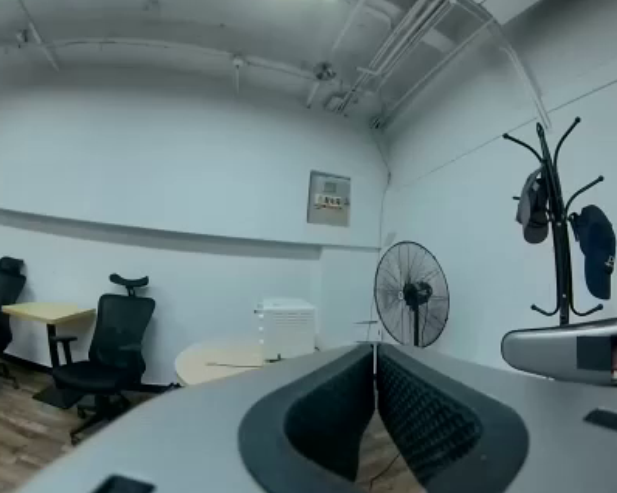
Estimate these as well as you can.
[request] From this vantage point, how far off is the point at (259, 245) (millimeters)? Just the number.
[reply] 2337
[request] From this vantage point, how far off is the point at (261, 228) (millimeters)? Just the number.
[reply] 2294
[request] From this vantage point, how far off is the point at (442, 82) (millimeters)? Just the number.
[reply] 1750
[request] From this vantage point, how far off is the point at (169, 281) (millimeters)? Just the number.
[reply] 2117
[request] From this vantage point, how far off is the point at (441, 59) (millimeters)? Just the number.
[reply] 1645
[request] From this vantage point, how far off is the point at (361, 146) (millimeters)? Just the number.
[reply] 2646
